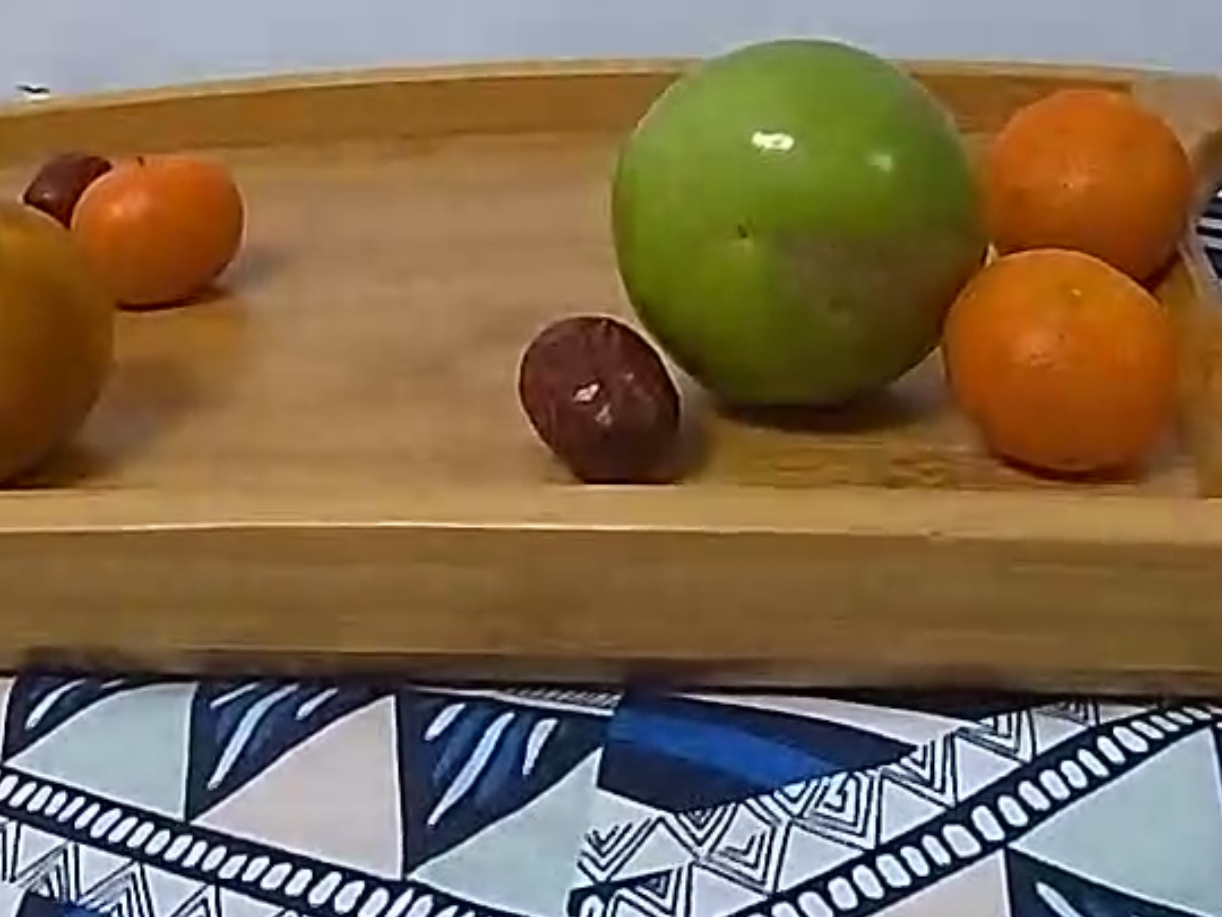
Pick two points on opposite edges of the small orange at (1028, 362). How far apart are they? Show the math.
True span: about 3.4 cm
Edge pixels: (944, 362), (1173, 362)
Apparent span = 1173 - 944 = 229 px
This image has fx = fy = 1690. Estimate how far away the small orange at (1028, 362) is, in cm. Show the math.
Distance from the camera = focal length * true span / apparent span = 1690 * 3.4 / 229 = 25.1 cm
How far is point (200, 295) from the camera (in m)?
0.32
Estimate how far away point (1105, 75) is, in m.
0.41
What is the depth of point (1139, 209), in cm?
29.7
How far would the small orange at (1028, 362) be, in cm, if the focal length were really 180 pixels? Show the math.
Distance from the camera = focal length * true span / apparent span = 180 * 3.4 / 229 = 2.7 cm
